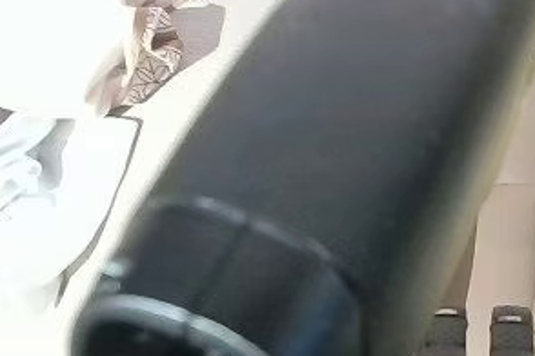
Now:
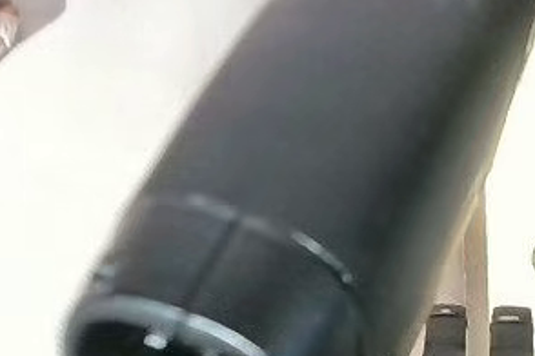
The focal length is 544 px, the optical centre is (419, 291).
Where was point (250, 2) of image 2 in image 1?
hidden
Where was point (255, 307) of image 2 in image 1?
on the gripper
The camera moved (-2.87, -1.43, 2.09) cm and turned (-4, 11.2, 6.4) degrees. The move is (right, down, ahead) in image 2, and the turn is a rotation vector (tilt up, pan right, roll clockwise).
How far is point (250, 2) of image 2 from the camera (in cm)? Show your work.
Same point in image 1: hidden, so can't triangulate
Depth ≈ 40.9 cm
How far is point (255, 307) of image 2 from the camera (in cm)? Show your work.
Same point in image 1: it moves with the camera, so can't triangulate
Depth ≈ 4.6 cm
